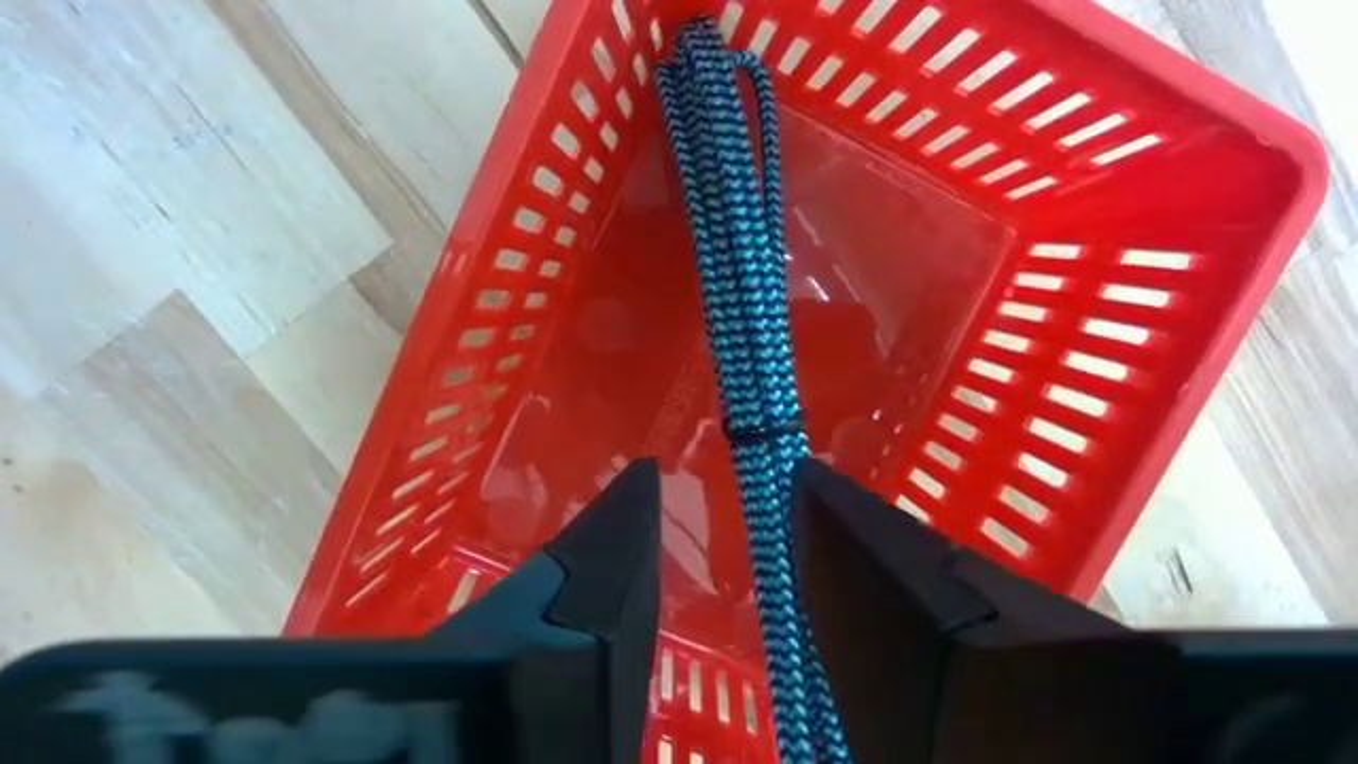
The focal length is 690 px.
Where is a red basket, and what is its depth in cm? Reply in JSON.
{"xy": [1053, 198], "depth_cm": 14.6}
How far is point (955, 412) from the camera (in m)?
0.166
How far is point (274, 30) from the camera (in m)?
0.147
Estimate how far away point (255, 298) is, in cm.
15.6
